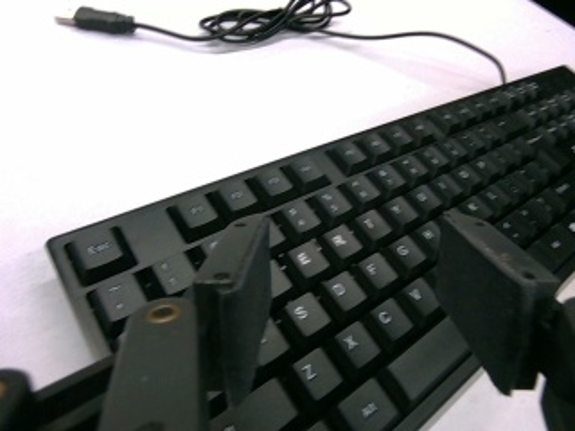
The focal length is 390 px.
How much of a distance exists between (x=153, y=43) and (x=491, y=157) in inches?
9.08

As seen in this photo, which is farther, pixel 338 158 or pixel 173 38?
pixel 173 38

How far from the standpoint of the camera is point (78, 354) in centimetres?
14.3

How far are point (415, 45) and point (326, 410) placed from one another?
0.323 metres

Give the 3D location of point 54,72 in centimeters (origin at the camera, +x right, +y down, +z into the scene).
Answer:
(-13.1, -8.1, 23.2)

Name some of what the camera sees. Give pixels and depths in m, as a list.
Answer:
- keys (446, 171): 0.217 m

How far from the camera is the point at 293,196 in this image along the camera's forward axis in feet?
0.597

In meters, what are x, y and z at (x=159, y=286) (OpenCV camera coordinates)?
(-0.045, 0.025, 0.143)

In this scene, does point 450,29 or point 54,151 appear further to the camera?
point 450,29

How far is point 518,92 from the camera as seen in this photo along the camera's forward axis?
0.281 m

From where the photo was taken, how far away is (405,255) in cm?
16.9

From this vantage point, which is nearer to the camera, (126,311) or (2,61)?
(126,311)

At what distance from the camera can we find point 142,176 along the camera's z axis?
197mm

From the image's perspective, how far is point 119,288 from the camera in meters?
0.139

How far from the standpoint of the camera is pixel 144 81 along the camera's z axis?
9.53 inches

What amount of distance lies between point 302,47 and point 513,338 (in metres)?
0.282

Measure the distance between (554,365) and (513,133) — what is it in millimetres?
227

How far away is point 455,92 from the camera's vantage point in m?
0.307
